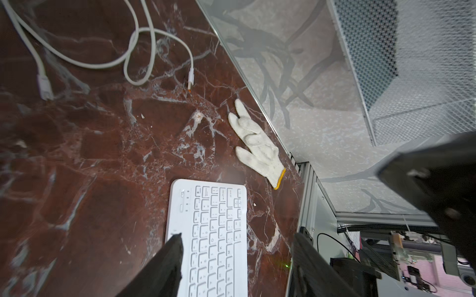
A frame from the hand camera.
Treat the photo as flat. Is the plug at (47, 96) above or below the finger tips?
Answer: above
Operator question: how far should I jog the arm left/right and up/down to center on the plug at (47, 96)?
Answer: left by 17.9 cm, up by 5.8 cm
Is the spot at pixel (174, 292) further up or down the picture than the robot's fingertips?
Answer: down
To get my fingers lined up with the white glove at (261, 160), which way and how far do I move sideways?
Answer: right by 5.7 cm
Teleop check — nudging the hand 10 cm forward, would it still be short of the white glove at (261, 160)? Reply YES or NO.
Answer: YES
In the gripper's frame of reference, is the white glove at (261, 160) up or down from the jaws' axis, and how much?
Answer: down by 10.6 cm
